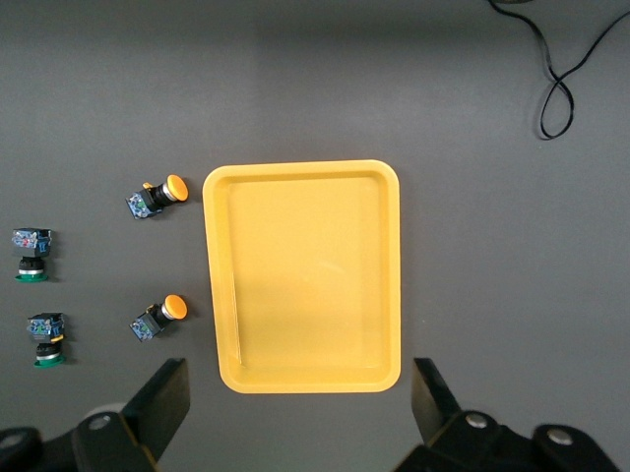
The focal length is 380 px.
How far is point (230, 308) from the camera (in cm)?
56.2
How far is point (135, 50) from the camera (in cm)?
51.9
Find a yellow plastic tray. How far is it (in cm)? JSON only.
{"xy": [302, 235], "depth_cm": 54.5}
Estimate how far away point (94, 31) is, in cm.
51.8
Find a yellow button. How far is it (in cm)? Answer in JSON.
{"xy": [178, 189], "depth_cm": 52.0}
